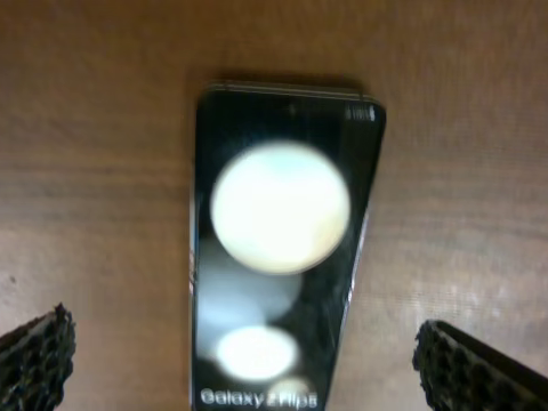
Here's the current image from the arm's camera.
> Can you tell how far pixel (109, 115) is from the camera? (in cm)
Somewhere near 14.1 centimetres.
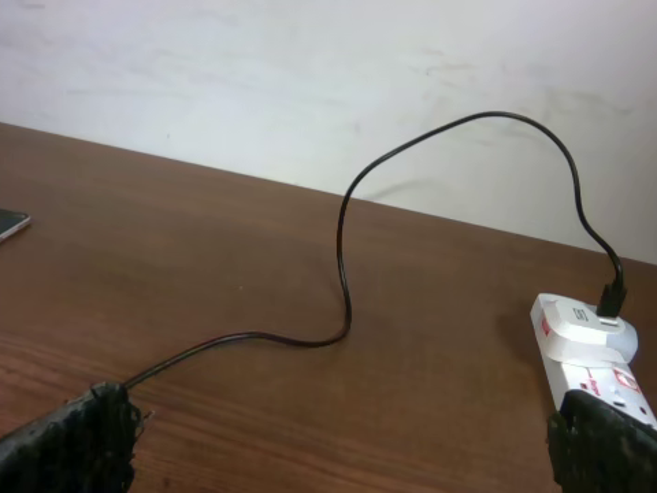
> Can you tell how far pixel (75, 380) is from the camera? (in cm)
Somewhere near 30.0 centimetres.
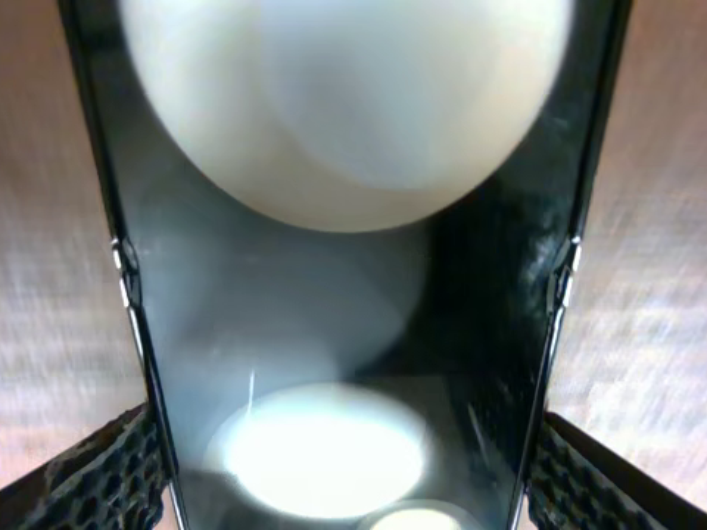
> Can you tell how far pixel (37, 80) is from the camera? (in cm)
Somewhere near 7.1 centimetres.
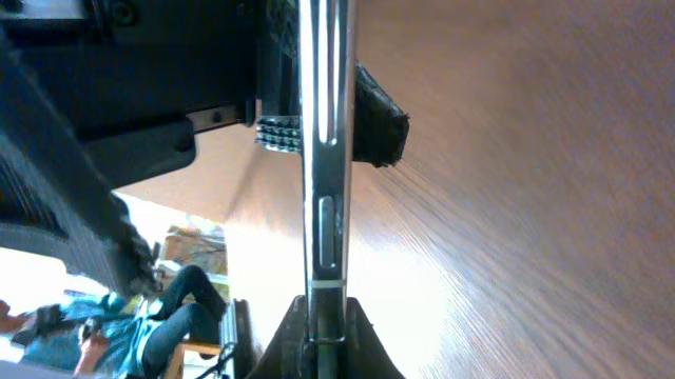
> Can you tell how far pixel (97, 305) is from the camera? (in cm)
Somewhere near 154.7 centimetres.
